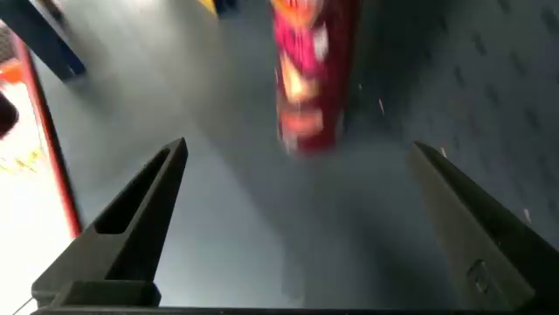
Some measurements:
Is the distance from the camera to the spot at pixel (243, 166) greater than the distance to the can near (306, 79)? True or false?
True
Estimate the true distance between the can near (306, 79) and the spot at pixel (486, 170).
Approximately 158 millimetres
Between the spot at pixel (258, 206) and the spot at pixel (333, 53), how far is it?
Approximately 152 millimetres
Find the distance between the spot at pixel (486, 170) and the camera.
Approximately 222 millimetres
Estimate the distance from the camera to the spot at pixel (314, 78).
Approximately 210 millimetres
